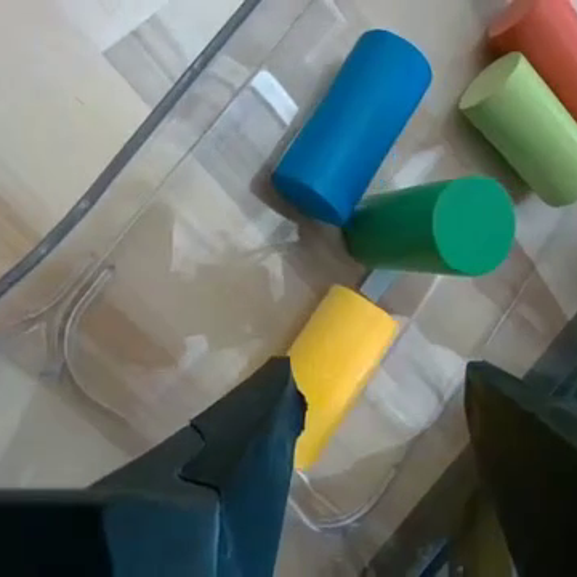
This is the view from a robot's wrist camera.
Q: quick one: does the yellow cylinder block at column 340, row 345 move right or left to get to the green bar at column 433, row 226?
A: right
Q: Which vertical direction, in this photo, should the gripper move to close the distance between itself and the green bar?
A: up
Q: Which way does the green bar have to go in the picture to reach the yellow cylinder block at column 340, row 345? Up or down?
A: down
